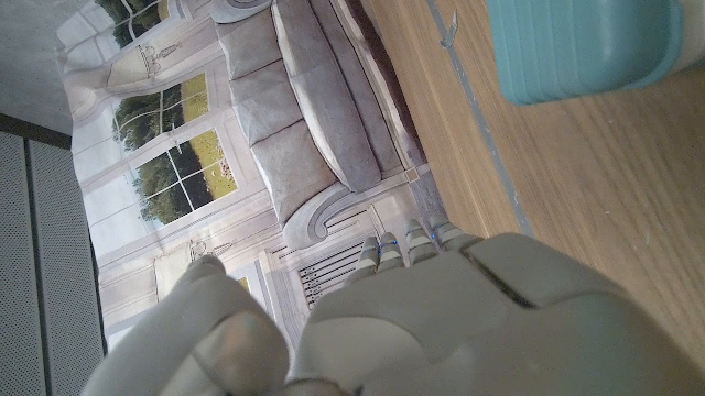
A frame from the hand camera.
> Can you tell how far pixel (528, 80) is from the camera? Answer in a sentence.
From the viewpoint of this photo, pixel (528, 80) is 123 mm away.
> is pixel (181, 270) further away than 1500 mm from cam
nope
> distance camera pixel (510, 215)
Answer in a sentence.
Along the camera's viewing axis, pixel (510, 215) is 277 mm out.
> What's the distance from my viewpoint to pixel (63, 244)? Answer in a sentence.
The camera is separated from pixel (63, 244) by 1161 mm.
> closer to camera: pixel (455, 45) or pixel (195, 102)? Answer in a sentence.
Of the two, pixel (455, 45) and pixel (195, 102), the one nearest the camera is pixel (455, 45).
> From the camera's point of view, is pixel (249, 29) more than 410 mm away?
yep
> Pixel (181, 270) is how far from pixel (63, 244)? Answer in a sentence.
Going straight from pixel (63, 244) to pixel (181, 270) covers 1083 mm.
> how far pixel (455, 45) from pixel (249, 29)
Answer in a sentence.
The 3D distance between pixel (455, 45) and pixel (249, 29) comes to 640 mm.
